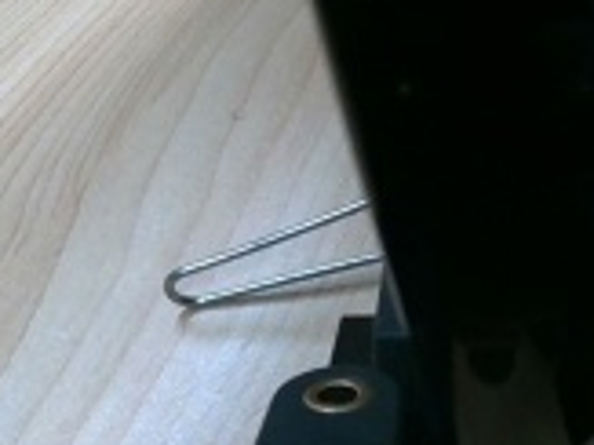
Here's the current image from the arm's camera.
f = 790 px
- Distance, the surface at x=304, y=67 to the surface at x=555, y=388?
A. 12.0 inches B. 7.7 inches
- B
- The surface at x=125, y=268 or the surface at x=304, y=67: which one is farther away from the camera?
A. the surface at x=125, y=268 B. the surface at x=304, y=67
- B
- What's farther from the viewpoint: the surface at x=289, y=100 or the surface at x=555, y=388?
A. the surface at x=289, y=100 B. the surface at x=555, y=388
- A
- Identify whichever of the surface at x=479, y=384 and the surface at x=256, y=373 lies farther from the camera.
A. the surface at x=479, y=384 B. the surface at x=256, y=373
- B
- How far is the surface at x=151, y=264 from me, looking through this camera?
A. 8.1 inches B. 5.7 inches
- A
- So how far is the surface at x=289, y=100 from the surface at x=479, y=384?
A. 5.1 inches B. 7.2 inches
- B
